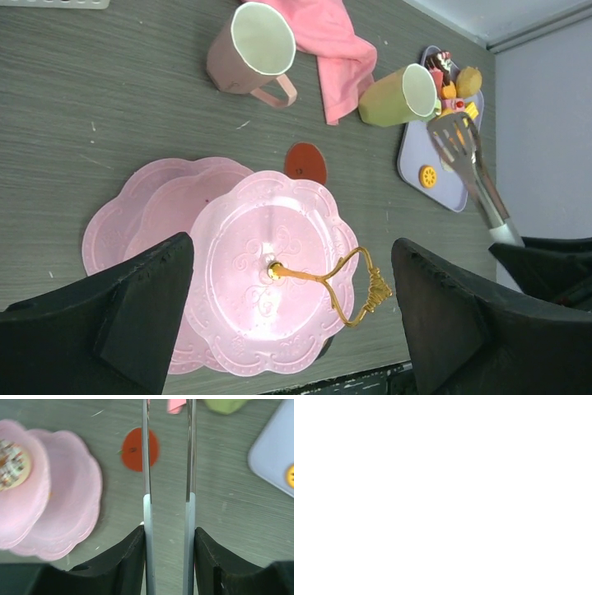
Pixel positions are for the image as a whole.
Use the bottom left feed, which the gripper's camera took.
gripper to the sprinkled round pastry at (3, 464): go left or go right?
From what I can see, left.
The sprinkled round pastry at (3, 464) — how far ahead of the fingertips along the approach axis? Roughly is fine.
Looks like 6 inches.
